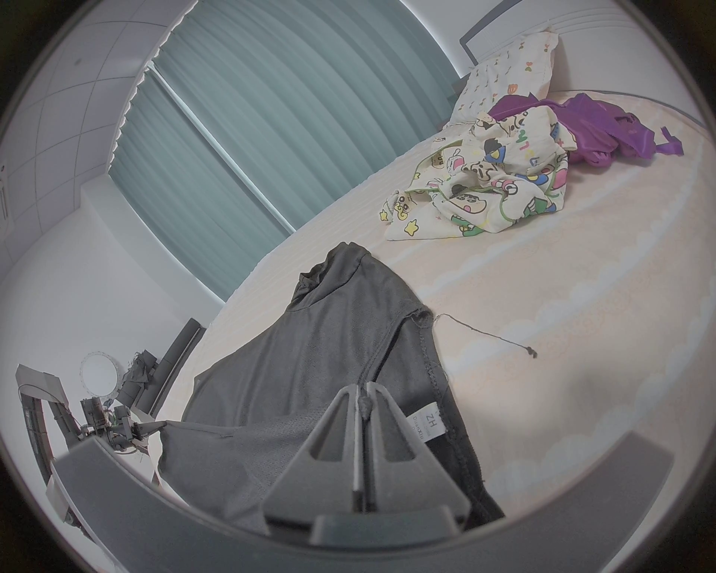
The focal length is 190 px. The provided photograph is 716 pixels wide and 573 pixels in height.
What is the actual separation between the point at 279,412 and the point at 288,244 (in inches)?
39.82

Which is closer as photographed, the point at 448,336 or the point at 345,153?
the point at 448,336

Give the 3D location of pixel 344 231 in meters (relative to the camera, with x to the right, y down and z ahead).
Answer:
(-0.032, -0.143, 0.489)

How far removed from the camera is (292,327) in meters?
0.283

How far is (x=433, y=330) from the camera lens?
5.69 inches

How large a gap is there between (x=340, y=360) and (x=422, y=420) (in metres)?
0.094

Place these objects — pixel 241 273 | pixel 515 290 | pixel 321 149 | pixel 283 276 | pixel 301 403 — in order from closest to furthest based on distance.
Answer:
1. pixel 515 290
2. pixel 301 403
3. pixel 283 276
4. pixel 321 149
5. pixel 241 273

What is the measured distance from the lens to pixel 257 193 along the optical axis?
1449 millimetres

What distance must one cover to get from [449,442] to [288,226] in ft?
5.888

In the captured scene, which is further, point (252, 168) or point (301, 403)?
point (252, 168)

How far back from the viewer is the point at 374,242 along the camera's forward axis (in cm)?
32.4

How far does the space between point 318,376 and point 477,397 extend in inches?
5.47

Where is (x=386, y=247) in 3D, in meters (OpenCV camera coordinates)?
(0.043, -0.060, 0.287)

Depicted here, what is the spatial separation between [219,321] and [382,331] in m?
1.002

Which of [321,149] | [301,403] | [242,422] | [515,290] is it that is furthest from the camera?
[321,149]

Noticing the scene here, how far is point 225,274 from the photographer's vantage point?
2.015 meters

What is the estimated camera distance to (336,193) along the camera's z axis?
144.5cm

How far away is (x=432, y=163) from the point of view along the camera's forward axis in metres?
0.286

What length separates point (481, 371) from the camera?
10.1cm

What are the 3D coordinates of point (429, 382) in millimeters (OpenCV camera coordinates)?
(47, 62, 114)

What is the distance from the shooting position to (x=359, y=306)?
215 mm

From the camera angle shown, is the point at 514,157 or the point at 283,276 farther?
the point at 283,276

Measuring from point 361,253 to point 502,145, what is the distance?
211 mm
